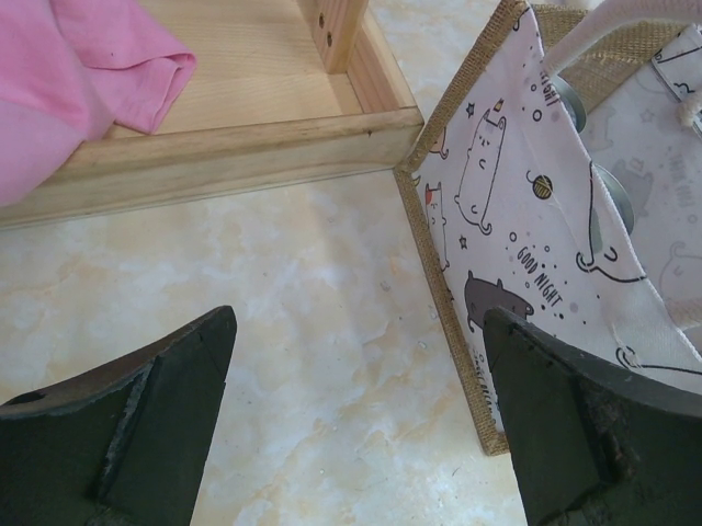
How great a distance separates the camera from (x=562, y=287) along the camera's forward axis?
19.9cm

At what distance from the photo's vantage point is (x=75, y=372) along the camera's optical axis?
22.8 cm

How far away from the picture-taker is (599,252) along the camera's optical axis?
17.8 centimetres

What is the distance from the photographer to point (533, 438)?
4.19 inches

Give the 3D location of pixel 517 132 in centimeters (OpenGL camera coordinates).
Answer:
(8.0, 6.6, -21.2)

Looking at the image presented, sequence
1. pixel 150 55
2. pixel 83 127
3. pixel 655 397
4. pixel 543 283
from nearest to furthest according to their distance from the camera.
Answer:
pixel 655 397, pixel 543 283, pixel 83 127, pixel 150 55

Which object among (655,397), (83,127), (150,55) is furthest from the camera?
(150,55)

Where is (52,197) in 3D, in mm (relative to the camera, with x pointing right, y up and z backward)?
(-170, 37, -236)

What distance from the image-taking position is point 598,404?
7.7 centimetres

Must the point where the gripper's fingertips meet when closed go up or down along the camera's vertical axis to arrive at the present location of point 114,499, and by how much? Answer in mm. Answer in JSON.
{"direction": "down", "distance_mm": 25}

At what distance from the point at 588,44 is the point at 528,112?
37 mm

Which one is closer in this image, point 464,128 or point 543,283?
point 543,283

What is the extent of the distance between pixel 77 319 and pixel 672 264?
372 mm

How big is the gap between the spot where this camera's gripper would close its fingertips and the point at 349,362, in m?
0.130

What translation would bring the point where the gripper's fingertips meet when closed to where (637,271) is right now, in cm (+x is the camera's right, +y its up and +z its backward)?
(10.7, 1.6, -1.4)

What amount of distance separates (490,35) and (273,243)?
17.8 cm

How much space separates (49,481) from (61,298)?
21.4 cm

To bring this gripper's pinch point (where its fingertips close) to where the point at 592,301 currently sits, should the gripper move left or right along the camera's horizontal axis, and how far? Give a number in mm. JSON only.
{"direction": "right", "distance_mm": 102}

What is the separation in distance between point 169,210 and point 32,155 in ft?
0.288

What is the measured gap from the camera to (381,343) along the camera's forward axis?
11.12 inches

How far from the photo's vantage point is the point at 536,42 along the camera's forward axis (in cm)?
19.5

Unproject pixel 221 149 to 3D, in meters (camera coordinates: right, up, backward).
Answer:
(-0.080, 0.067, -0.251)

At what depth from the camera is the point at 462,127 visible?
26.0 centimetres

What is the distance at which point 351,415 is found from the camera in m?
0.259

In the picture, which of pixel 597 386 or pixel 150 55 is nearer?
pixel 597 386

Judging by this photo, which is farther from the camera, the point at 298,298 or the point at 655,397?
the point at 298,298

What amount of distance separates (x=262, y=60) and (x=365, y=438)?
0.967 ft
